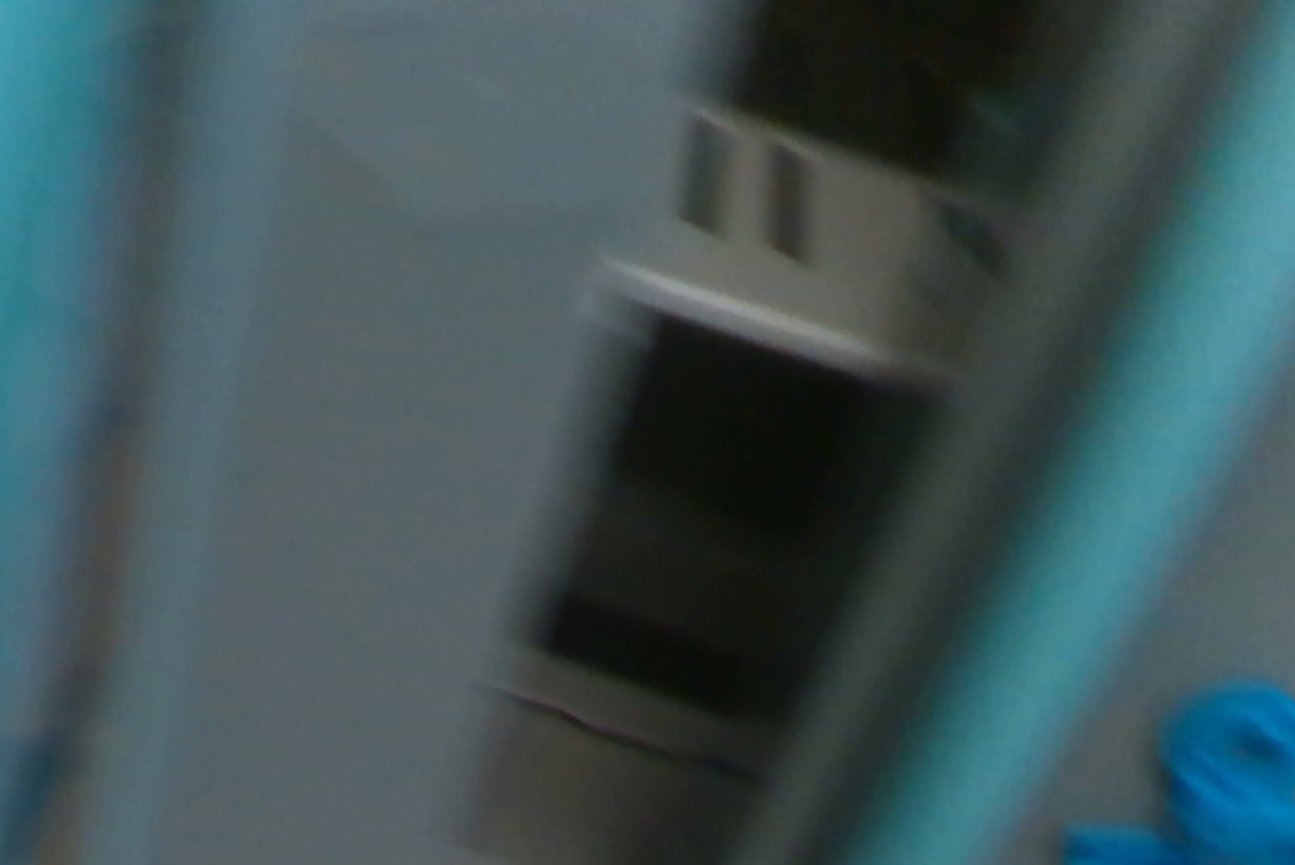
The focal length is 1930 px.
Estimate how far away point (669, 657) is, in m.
0.554
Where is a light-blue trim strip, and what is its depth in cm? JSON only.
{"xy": [1052, 578], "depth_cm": 28.1}
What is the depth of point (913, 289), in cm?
35.7
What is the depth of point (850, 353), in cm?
34.1
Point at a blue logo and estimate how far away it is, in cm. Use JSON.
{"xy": [1226, 815], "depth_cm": 31.8}
